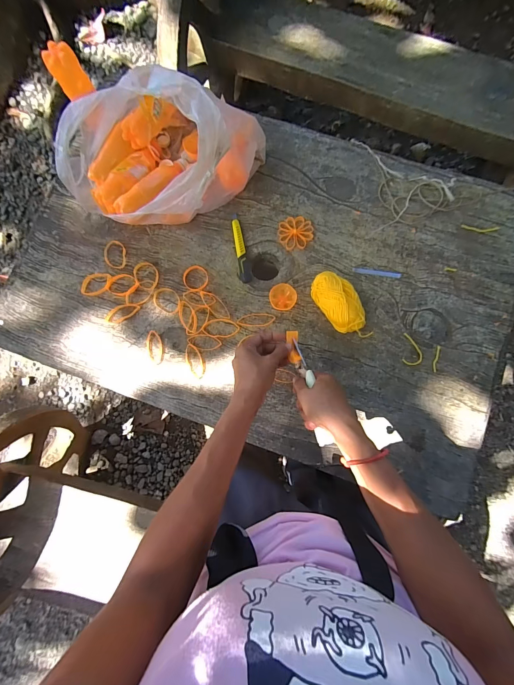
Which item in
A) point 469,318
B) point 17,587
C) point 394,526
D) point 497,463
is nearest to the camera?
point 394,526

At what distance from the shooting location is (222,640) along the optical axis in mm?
181

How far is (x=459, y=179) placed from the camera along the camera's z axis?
1.922 ft

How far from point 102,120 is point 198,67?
67.9 centimetres

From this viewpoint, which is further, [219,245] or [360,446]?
[219,245]

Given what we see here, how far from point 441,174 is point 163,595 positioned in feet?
2.51

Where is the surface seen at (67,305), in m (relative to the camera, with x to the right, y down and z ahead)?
(-0.364, -0.072, 0.595)

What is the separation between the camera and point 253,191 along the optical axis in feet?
2.00

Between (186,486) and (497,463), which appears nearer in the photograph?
(186,486)

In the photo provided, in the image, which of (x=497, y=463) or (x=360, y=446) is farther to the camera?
(x=497, y=463)

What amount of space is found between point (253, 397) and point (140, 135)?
521 mm

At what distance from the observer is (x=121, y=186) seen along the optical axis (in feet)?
1.91

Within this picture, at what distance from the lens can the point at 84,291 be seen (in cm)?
59.4

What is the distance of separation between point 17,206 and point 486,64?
6.120 ft

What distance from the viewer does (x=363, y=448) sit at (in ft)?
1.17

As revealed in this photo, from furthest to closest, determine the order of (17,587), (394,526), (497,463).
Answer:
(497,463) > (17,587) > (394,526)

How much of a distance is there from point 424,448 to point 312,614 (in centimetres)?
41.5

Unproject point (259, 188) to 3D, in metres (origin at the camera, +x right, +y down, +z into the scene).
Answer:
(0.004, -0.303, 0.610)

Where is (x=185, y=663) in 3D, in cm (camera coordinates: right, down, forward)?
(-3.9, 17.8, 17.2)

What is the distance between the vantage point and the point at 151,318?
0.58 metres

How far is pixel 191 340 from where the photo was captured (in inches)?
22.48

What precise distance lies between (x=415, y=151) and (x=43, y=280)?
1441 mm

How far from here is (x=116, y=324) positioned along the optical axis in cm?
58.5
